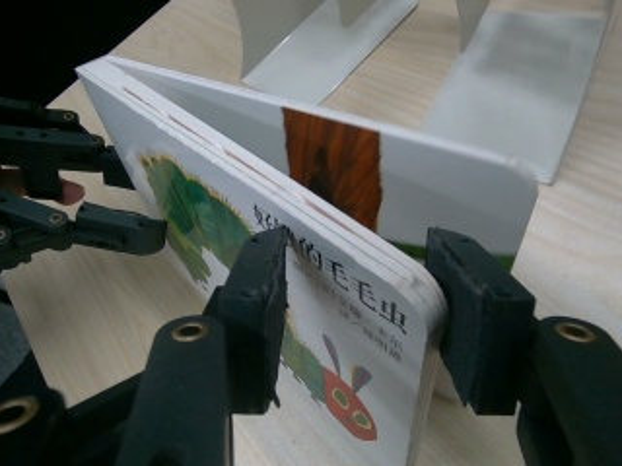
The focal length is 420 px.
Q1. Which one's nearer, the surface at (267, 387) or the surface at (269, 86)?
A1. The surface at (267, 387)

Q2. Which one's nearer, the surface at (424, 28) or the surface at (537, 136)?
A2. The surface at (537, 136)

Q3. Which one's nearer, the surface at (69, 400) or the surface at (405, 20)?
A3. The surface at (69, 400)

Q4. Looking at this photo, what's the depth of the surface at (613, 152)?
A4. 8.7 inches

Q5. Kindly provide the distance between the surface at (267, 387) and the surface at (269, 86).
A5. 11.9 inches

